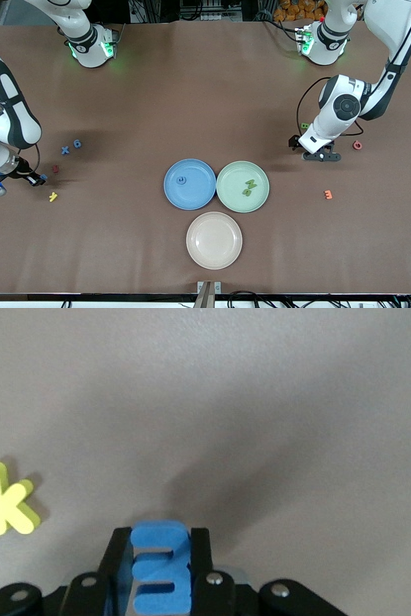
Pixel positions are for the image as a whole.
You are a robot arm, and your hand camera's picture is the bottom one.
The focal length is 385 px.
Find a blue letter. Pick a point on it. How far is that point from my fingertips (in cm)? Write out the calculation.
Where the fingertips would meet: pixel (160, 548), depth ≈ 16.4 cm
Blue letter: pixel (160, 567), depth ≈ 14.2 cm
Forward = object depth - fingertip depth = 14.2 - 16.4 = -2.2 cm
Right of the fingertips ≈ 0.1 cm
Down from the fingertips ≈ -0.1 cm
Total distance = √(forward² + right² + down²) = √((-2.2)² + 0.1² + (-0.1)²) = 2.2 cm
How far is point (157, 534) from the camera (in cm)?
14.2
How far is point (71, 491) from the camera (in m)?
0.179
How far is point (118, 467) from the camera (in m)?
0.176
